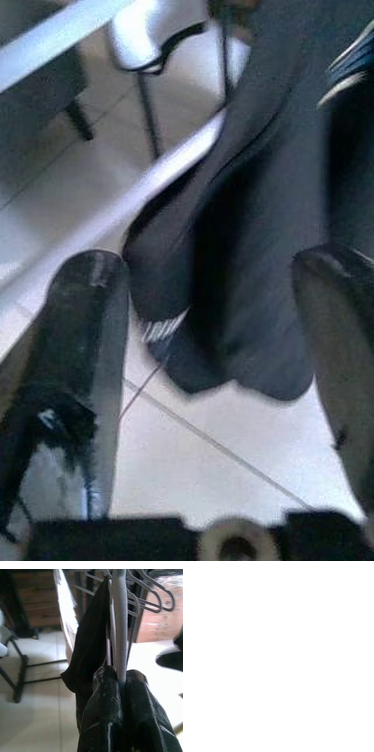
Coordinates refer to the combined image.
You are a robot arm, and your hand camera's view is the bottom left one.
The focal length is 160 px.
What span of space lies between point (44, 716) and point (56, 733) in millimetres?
119

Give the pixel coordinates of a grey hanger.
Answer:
[119,626]

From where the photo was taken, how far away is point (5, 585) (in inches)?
37.08

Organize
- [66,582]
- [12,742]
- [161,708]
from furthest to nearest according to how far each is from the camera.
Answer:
[12,742] → [66,582] → [161,708]

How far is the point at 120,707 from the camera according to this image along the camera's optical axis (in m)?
0.062

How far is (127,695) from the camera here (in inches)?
2.69

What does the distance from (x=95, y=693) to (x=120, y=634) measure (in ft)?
0.097

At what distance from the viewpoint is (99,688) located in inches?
2.79

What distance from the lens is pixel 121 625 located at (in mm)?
68

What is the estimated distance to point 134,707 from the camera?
0.061m

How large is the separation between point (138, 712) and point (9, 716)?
3.235ft

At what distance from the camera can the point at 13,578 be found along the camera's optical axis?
89.0cm

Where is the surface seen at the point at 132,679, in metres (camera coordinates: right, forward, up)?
(0.020, 0.074, -0.009)

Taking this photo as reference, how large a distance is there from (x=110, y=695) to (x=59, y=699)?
2.973 feet

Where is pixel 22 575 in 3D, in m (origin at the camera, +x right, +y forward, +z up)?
(-0.385, 0.886, 0.474)

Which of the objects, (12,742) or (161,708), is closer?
(161,708)

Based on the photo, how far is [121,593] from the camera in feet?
0.215

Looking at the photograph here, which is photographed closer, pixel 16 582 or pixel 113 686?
pixel 113 686
